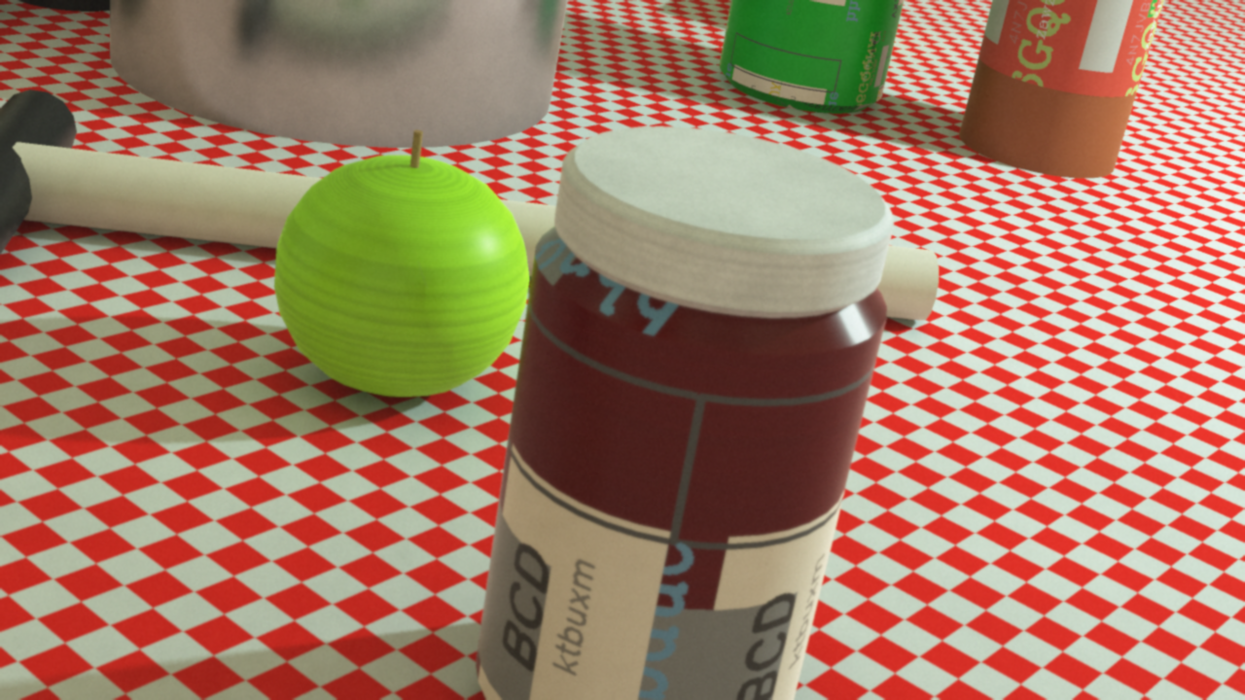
Question: what is distance of the jar at (682, 419) to the camera
Answer: 11.7 inches

Question: Q: distance between the surface at (536, 60) and the jar at (682, 419)?
Answer: 17.0 inches

Question: More than 30 inches between the camera and the surface at (158, 547)?
Answer: no

Question: Which is farther from the spot the photo was taken from, the surface at (693, 686) or the surface at (1197, 563)?
Answer: the surface at (1197, 563)

